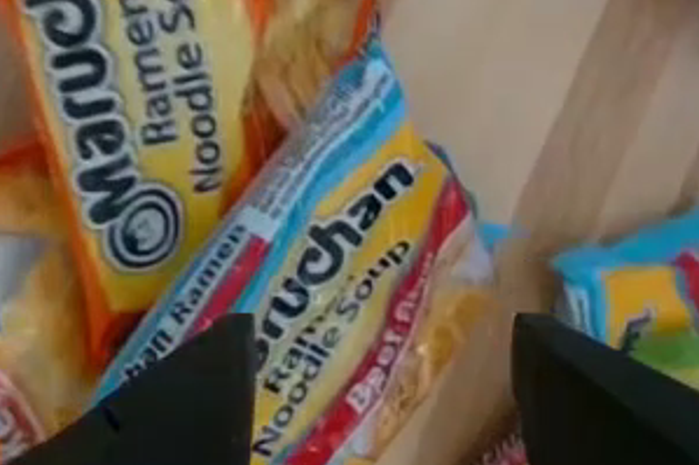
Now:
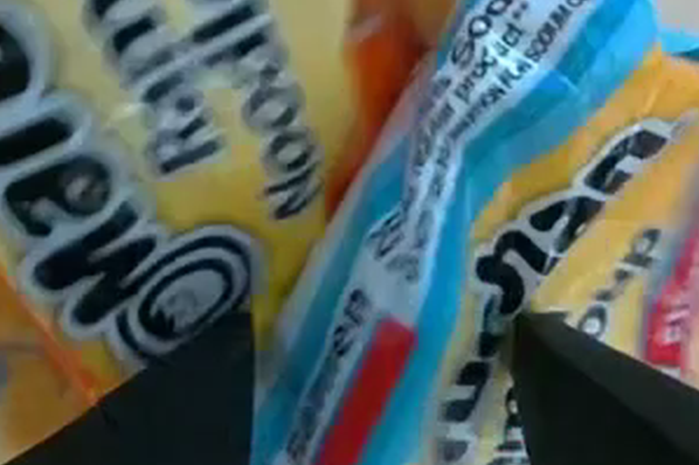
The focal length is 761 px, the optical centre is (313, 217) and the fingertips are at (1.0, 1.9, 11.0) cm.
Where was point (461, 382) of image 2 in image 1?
[286, 288]
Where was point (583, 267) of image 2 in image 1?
[370, 249]
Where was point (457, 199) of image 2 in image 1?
[311, 186]
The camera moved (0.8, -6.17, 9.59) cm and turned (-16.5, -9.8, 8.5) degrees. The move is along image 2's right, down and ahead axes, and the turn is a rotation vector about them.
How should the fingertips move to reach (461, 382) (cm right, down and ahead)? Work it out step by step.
Same point in image 1: (286, 288)
Lens distortion: small
With the camera's turn undone = (286, 288) rotated by (16.5, 9.8, -8.5) degrees = (412, 60)
Disparity in y = 60 - 382 = -322 px
Pixels from centre = 60 - 217 = -157 px
Depth = (focal length * move down - pixels from centre * move ahead) / disparity = (761 * (-6.17) - (-157) * 9.59) / (-322) = (-4695.37 - (-1505.63)) / (-322) = -3189.74 / (-322) = 9.9 cm
Right of the camera = (x - centre x) * depth / focal length = (461 - 313) * 9.9 / 761 = 1.9 cm
Down from the camera = (y - centre y) * depth / focal length = (382 - 217) * 9.9 / 761 = 2.1 cm
Offset = (right, down, depth) - fingertips = (1.9, 2.1, 9.9) - (1.0, 1.9, 11.0) = (0.9, 0.2, -1.1) cm
Between the fingers? yes
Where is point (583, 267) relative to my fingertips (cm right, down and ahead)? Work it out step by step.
Same point in image 1: (370, 249)
Lens distortion: small
With the camera's turn undone = (370, 249) rotated by (16.5, 9.8, -8.5) degrees = (496, 4)
Disparity in y = 4 - 267 = -263 px
Pixels from centre = 4 - 217 = -213 px
Depth = (focal length * move down - pixels from centre * move ahead) / disparity = (761 * (-6.17) - (-213) * 9.59) / (-263) = (-4695.37 - (-2042.67)) / (-263) = -2652.7 / (-263) = 10.1 cm
Right of the camera = (x - centre x) * depth / focal length = (583 - 313) * 10.1 / 761 = 3.6 cm
Down from the camera = (y - centre y) * depth / focal length = (267 - 217) * 10.1 / 761 = 0.7 cm
Offset = (right, down, depth) - fingertips = (3.6, 0.7, 10.1) - (1.0, 1.9, 11.0) = (2.6, -1.2, -0.9) cm
Between the fingers? maybe
